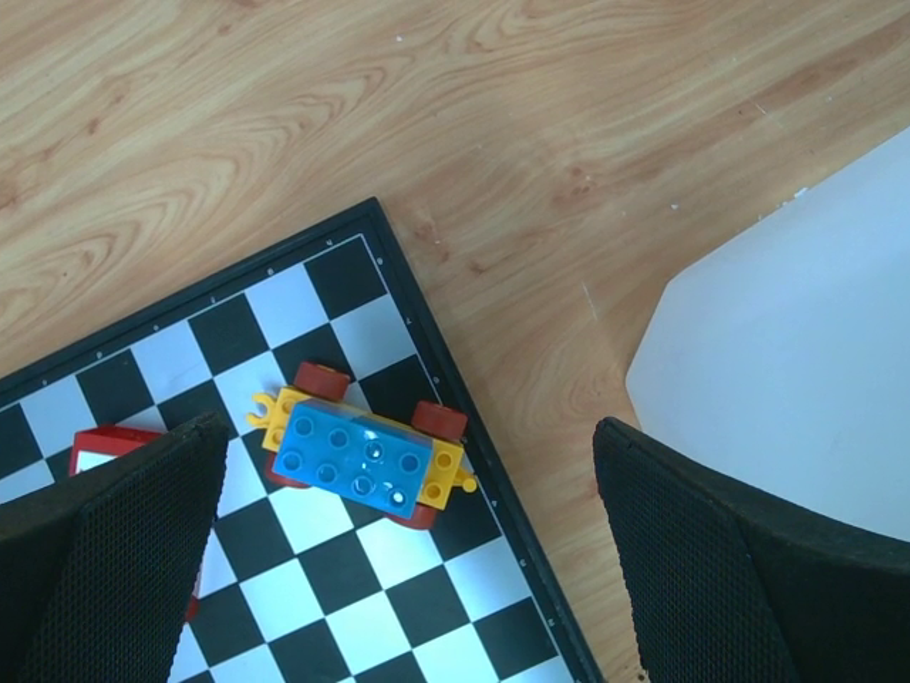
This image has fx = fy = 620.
The side of the gripper that the checkerboard at pixel <347, 598> is on is the left.
The z-distance from the camera to the checkerboard at pixel <347, 598> is 0.33 m.
